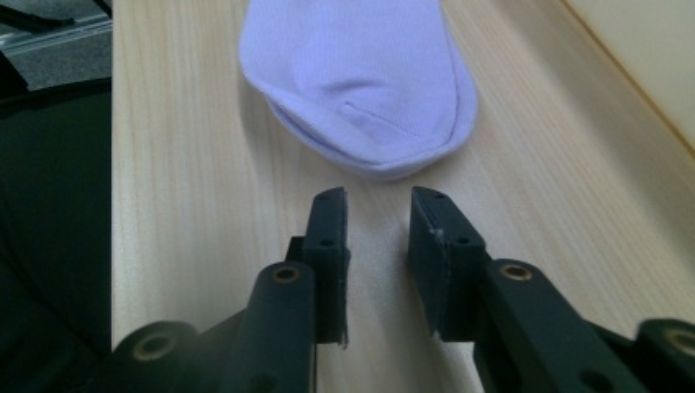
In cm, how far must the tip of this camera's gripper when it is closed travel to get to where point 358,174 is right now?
1.7

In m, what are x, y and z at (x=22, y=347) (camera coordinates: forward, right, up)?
(0.188, -0.172, -0.081)

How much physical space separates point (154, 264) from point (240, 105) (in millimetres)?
67

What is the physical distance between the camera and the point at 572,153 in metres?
0.125

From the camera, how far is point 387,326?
4.04 inches

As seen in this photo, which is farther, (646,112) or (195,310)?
(646,112)

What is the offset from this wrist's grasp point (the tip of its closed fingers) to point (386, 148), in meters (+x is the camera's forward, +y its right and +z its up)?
(0.003, 0.004, 0.022)

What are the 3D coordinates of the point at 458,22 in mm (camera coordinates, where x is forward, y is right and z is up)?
(157, 49, 77)

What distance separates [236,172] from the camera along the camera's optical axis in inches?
5.01

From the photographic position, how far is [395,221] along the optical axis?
11.7 cm

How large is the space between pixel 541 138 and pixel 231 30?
0.451 ft

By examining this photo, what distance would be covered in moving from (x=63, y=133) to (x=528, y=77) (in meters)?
0.289

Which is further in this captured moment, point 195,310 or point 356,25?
point 356,25

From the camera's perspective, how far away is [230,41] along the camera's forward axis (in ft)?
0.515

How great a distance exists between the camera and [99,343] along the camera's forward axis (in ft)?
0.680

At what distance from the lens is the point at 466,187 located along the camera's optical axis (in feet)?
0.398

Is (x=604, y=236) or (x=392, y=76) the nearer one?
(x=604, y=236)

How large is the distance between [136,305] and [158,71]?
0.098m

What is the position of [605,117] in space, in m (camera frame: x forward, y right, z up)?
(0.131, 0.096, 0.029)

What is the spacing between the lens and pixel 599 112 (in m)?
0.133

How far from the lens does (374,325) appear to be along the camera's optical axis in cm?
10.3

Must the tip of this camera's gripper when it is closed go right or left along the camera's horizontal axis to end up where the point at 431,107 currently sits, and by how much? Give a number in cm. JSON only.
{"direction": "right", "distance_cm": 2.1}

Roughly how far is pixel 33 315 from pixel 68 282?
0.022 m

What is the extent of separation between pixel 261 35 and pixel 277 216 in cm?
7.2

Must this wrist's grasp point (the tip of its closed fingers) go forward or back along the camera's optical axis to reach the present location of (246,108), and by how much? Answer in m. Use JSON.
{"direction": "forward", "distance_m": 0.028}
